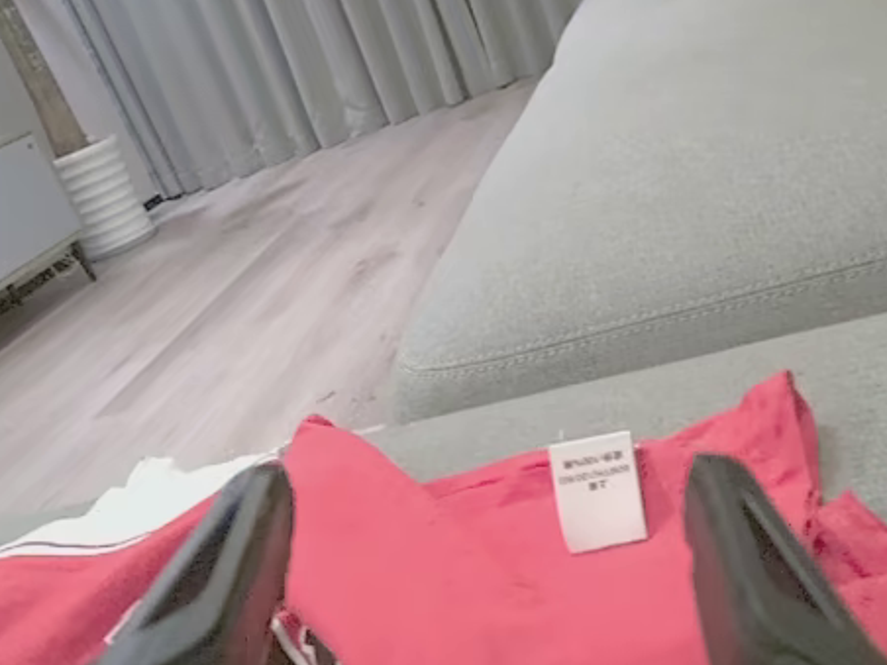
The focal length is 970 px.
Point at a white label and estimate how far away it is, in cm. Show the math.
Location: (591, 461)
Edge pixels: (588, 437), (608, 545)
Apparent size = √((608 − 588)² + (545 − 437)²) = 110 px
Actual size ≈ 3.4 cm
Depth = focal length × actual size ÷ apparent size = 970 × 3.4 ÷ 110 = 30.0 cm
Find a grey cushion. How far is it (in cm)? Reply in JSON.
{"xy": [852, 138], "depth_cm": 62.0}
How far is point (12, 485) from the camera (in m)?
1.691
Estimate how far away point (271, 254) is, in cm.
253.3
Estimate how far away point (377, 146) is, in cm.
336.3
